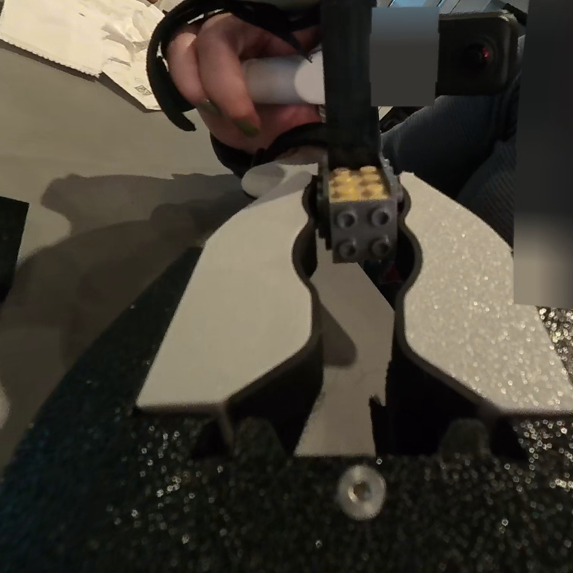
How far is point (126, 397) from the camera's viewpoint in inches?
2.89

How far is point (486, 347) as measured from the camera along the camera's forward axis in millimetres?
70

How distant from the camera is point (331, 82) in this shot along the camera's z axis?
108 mm

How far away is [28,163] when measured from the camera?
0.219 m

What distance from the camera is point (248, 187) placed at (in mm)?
180

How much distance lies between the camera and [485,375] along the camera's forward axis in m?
0.067

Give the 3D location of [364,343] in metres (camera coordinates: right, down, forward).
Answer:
(0.052, 0.034, 0.266)

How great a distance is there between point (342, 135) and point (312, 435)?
0.132 m

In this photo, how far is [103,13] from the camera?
0.359 meters

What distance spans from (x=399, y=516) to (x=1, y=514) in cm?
4.9

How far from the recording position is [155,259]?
0.219m

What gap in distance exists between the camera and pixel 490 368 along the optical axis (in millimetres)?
68

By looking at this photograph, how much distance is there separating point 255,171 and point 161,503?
148 millimetres

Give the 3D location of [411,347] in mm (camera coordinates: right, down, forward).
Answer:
(23, 10, 73)

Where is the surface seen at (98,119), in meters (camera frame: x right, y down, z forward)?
(-0.122, -0.114, 0.285)

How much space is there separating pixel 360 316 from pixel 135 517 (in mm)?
241

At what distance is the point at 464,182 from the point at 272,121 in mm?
232

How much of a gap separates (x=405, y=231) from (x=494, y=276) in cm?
2.4
